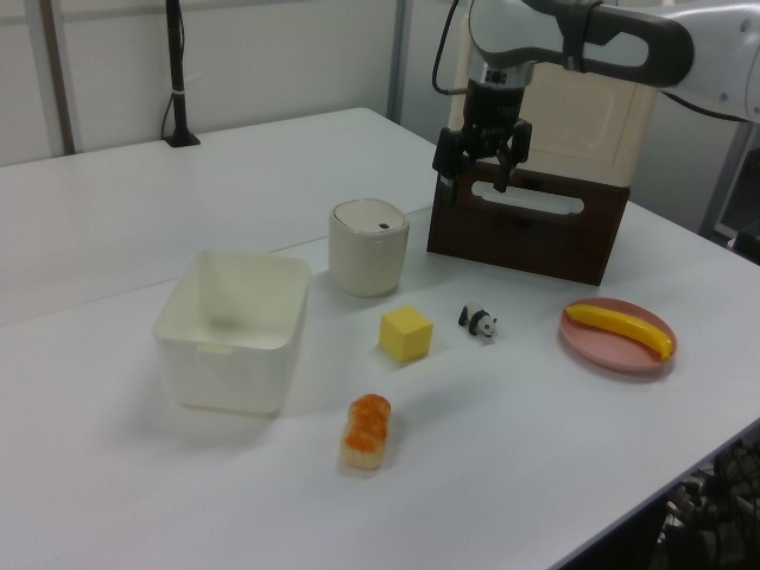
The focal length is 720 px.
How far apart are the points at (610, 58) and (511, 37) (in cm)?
11.4
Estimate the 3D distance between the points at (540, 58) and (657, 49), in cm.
12.4
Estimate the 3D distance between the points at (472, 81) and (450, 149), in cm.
9.6
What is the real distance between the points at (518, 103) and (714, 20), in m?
0.322
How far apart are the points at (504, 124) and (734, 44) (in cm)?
34.8
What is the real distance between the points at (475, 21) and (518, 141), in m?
0.280
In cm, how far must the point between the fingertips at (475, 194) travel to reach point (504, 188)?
4.5
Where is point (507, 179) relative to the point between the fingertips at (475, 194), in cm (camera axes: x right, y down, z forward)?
4.7, -2.1, 0.2
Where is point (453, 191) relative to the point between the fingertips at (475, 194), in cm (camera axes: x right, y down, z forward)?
-3.6, 0.1, -3.8
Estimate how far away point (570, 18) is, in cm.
70.6
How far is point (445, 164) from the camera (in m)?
0.967
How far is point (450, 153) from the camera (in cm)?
96.1
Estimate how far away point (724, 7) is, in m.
0.647
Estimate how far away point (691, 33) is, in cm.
64.6
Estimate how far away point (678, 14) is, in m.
0.656
